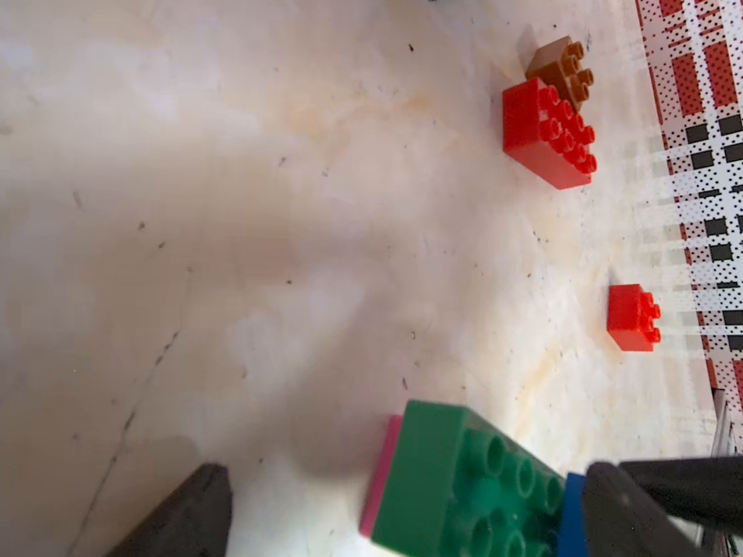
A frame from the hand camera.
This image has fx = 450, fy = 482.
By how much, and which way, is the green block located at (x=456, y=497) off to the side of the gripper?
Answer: Just about 1.2 centimeters to the right.
